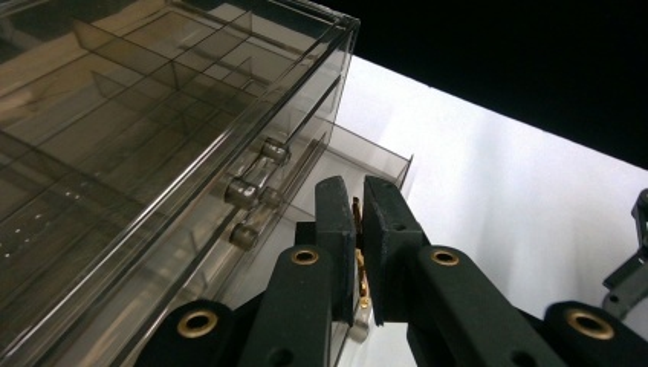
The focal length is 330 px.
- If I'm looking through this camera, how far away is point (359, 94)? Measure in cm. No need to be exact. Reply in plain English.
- 32cm, roughly.
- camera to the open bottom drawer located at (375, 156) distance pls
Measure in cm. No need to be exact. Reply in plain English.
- I'd say 25cm.
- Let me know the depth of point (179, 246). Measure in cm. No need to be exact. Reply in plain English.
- About 11cm from the camera.
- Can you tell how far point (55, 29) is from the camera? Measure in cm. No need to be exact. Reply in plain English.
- Looks like 17cm.
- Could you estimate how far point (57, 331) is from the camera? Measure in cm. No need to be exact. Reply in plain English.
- 7cm.
